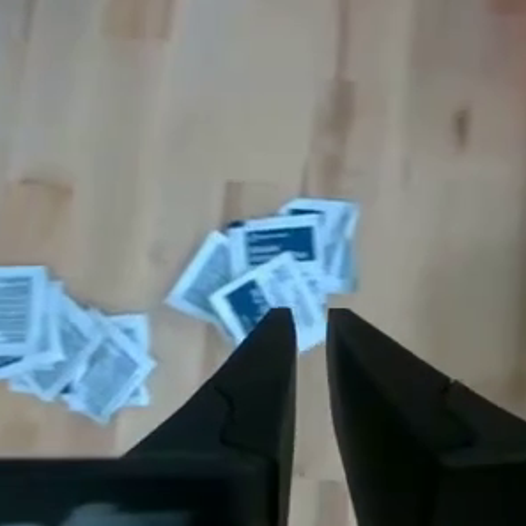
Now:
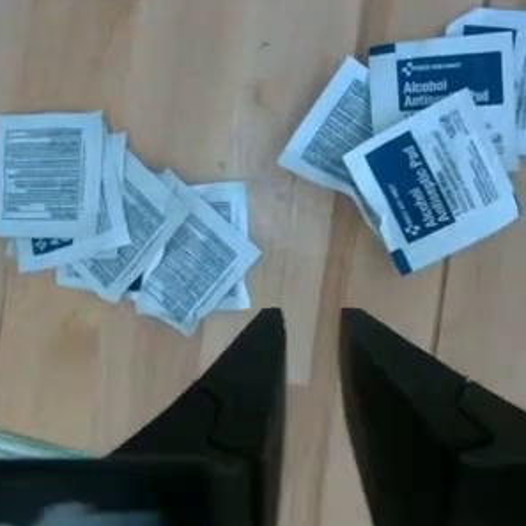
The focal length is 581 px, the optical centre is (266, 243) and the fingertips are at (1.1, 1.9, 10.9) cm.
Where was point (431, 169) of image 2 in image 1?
[269, 303]
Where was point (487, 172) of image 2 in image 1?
[307, 305]
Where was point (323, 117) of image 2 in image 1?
[198, 270]
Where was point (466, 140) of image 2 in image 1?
[292, 284]
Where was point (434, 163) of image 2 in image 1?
[271, 300]
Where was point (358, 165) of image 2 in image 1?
[220, 302]
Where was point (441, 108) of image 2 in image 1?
[274, 263]
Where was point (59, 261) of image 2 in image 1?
[11, 373]
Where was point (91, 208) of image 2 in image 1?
[36, 333]
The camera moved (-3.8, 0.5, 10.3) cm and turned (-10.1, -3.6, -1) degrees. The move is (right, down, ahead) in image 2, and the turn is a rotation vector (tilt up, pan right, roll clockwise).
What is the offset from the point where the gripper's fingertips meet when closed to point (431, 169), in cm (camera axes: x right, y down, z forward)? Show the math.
Same point in image 1: (269, 303)
Lens distortion: small
With the camera's turn undone = (269, 303) rotated by (10.1, 3.6, 1) degrees = (305, 201)
Disparity in x = 305 - 431 = -126 px
Pixels from centre = 305 - 266 = 39 px
Depth = (focal length * move right - pixels from centre * move ahead) / disparity = (581 * (-3.8) - 39 * 10.3) / (-126) = (-2207.8 - 401.7) / (-126) = -2609.5 / (-126) = 20.7 cm
Right of the camera = (x - centre x) * depth / focal length = (431 - 266) * 20.7 / 581 = 5.9 cm
Down from the camera = (y - centre y) * depth / focal length = (169 - 243) * 20.7 / 581 = -2.6 cm
Offset = (right, down, depth) - fingertips = (5.9, -2.6, 20.7) - (1.1, 1.9, 10.9) = (4.8, -4.5, 9.8) cm
Would the fingertips close on that exact spot? no
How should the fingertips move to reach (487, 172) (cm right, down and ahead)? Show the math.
Same point in image 1: (307, 305)
Lens distortion: small
With the camera's turn undone = (307, 305) rotated by (10.1, 3.6, 1) degrees = (344, 203)
Disparity in x = 344 - 487 = -143 px
Pixels from centre = 344 - 266 = 78 px
Depth = (focal length * move right - pixels from centre * move ahead) / disparity = (581 * (-3.8) - 78 * 10.3) / (-143) = (-2207.8 - 803.4) / (-143) = -3011.2 / (-143) = 21.1 cm
Right of the camera = (x - centre x) * depth / focal length = (487 - 266) * 21.1 / 581 = 8.0 cm
Down from the camera = (y - centre y) * depth / focal length = (172 - 243) * 21.1 / 581 = -2.6 cm
Offset = (right, down, depth) - fingertips = (8.0, -2.6, 21.1) - (1.1, 1.9, 10.9) = (6.9, -4.5, 10.2) cm
Would the fingertips close on that exact spot? no
